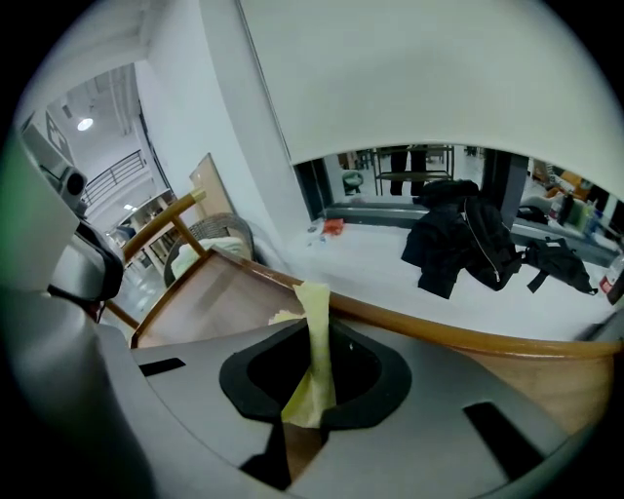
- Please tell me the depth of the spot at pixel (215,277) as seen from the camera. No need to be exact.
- approx. 222 millimeters
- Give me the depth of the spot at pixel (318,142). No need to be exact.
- approx. 519 millimeters
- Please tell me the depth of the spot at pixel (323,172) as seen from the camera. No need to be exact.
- approx. 865 millimeters
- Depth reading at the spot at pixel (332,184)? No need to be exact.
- approx. 975 millimeters
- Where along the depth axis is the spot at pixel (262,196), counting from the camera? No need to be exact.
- approx. 595 millimeters
